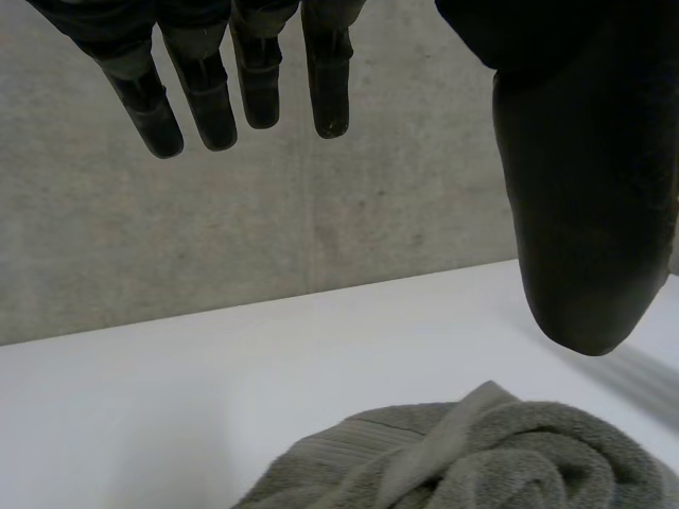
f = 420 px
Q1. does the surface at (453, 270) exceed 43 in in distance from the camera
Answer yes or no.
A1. no

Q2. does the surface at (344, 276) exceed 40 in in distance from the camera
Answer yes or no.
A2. no

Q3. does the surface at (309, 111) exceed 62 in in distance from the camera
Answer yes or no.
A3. no

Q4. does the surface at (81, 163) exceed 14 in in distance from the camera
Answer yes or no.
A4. yes

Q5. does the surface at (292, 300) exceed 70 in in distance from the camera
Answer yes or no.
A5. no

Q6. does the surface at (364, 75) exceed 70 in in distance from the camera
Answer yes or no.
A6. no

